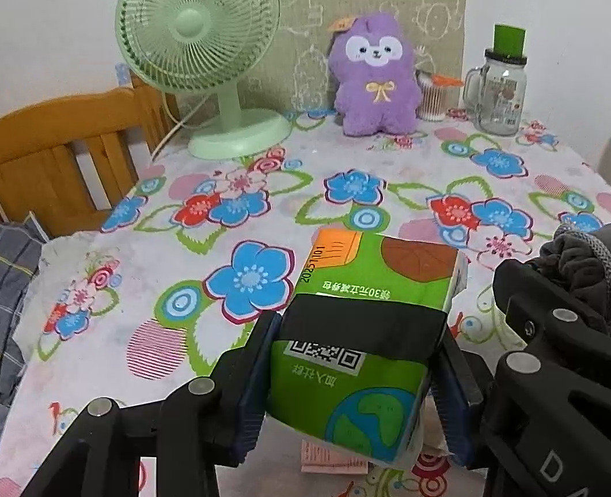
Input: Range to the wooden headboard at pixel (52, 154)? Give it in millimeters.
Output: Somewhere near 657 millimeters.
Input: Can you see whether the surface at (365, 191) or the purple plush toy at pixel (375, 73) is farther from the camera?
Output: It would be the purple plush toy at pixel (375, 73).
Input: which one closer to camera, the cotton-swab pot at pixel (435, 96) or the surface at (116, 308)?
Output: the surface at (116, 308)
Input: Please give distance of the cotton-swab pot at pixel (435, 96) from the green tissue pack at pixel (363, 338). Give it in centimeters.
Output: Around 55.1 centimeters.
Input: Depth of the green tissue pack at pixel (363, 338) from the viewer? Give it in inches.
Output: Roughly 3.7 inches from the viewpoint.
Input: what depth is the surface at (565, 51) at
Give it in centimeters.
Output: Roughly 49.5 centimeters.
